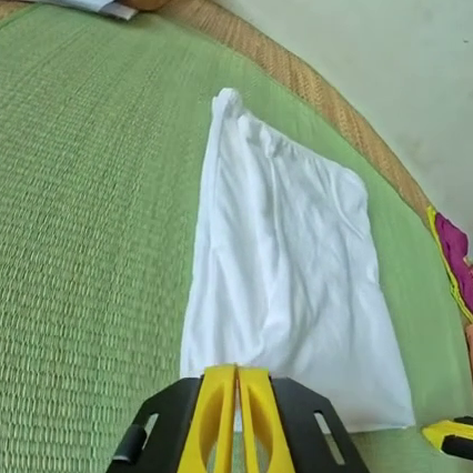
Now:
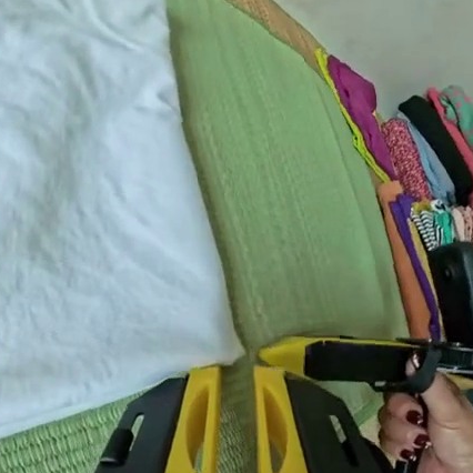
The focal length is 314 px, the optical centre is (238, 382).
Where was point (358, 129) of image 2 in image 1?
[454, 277]
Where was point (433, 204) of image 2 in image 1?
out of view
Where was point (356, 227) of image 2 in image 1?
[451, 360]
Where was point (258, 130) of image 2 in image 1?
[404, 293]
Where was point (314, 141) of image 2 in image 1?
[429, 296]
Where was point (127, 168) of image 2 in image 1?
[366, 322]
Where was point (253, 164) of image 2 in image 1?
[403, 319]
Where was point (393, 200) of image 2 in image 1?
out of view
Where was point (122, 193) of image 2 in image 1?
[366, 336]
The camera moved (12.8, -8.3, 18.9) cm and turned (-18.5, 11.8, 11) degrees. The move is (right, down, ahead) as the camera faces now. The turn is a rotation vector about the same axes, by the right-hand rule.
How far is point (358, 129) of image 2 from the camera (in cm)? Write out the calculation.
Match in image 1: (454, 277)
Lens distortion: too large to triangulate
Depth by eye ≈ 59.5 cm
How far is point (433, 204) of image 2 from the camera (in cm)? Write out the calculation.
Match in image 1: out of view, so can't triangulate
Depth by eye ≈ 62.4 cm
